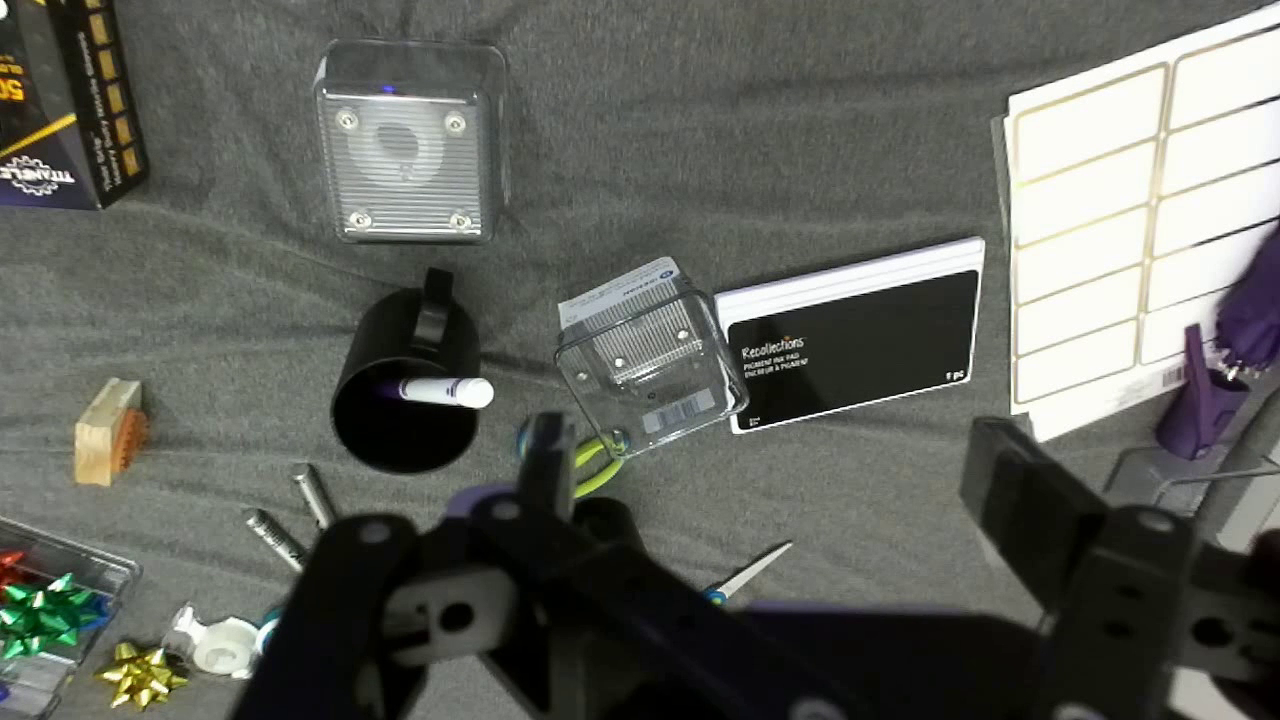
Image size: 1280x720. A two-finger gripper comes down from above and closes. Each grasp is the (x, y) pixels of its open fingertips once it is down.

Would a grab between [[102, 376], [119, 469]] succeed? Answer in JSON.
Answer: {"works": true}

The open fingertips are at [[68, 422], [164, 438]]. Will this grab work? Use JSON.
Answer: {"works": true}

